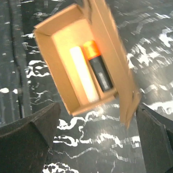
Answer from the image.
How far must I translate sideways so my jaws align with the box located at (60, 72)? 3.3 inches to the left
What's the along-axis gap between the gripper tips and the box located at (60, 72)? around 6.1 inches
